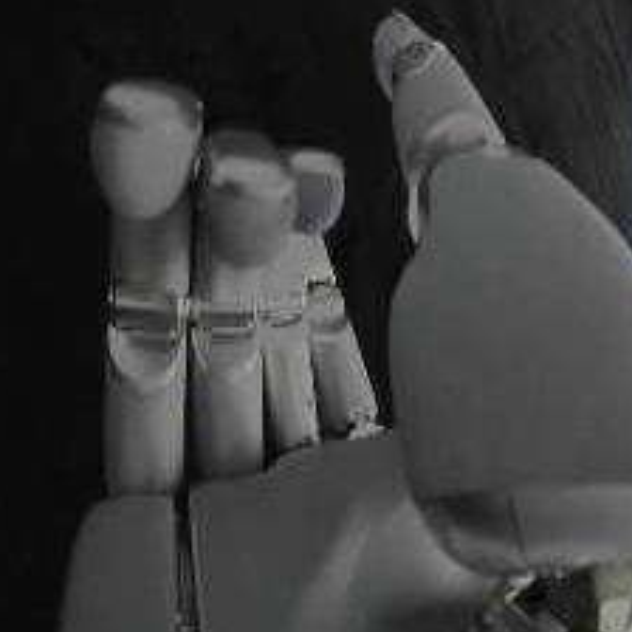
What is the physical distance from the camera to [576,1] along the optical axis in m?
1.096

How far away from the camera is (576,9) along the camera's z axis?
1.097 metres

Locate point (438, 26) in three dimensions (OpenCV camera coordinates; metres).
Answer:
(0.280, -0.539, 0.743)

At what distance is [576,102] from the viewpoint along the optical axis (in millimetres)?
1136

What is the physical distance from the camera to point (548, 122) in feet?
3.402

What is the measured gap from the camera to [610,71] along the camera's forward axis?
132.0 centimetres

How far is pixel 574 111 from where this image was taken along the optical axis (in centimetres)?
113.2

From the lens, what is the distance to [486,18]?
2.702 ft

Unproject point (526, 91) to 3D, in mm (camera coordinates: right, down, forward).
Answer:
(640, -536, 949)

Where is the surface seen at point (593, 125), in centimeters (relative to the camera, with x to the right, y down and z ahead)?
(117.7, -60.9, 123.2)

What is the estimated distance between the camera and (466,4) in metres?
0.780

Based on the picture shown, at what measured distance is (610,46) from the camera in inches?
51.68
